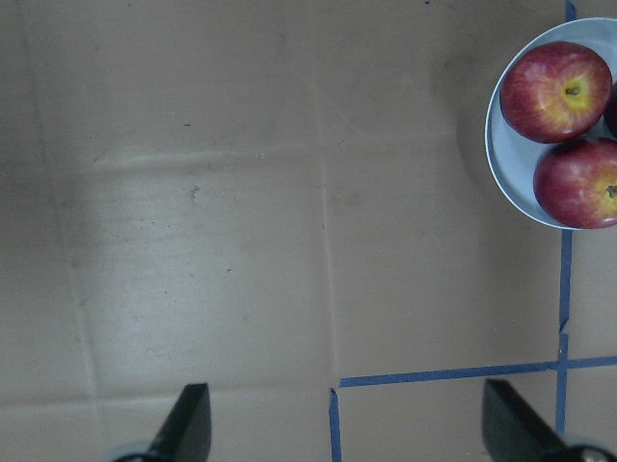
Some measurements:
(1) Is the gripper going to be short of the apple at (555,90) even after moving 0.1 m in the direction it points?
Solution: yes
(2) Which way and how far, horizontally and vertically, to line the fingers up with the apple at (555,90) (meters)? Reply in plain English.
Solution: Correction is 0.171 m to the right and 0.145 m up.
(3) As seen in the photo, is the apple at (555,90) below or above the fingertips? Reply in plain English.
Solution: In the photo, the apple at (555,90) is above the fingertips.
